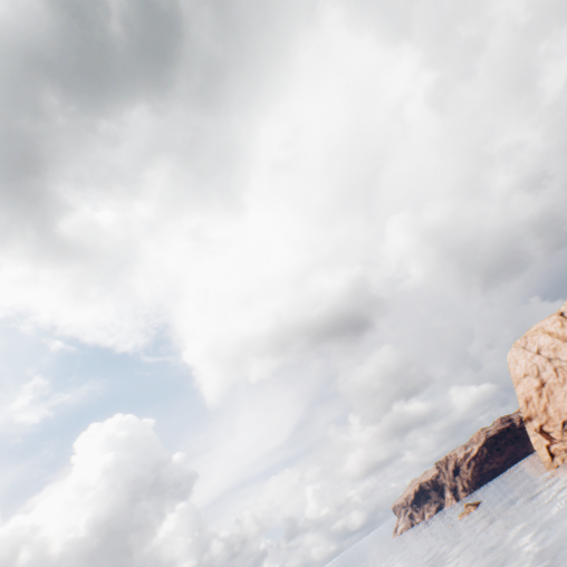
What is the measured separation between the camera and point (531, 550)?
43.3 meters

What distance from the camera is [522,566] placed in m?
40.6

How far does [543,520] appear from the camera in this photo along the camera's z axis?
5115 cm

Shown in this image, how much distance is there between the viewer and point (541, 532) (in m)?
47.0

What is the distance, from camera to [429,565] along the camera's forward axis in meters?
70.7

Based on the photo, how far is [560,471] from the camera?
73.1 metres

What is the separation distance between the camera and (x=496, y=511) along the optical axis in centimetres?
7703

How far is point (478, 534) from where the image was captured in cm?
6870

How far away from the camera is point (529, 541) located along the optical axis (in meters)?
46.7
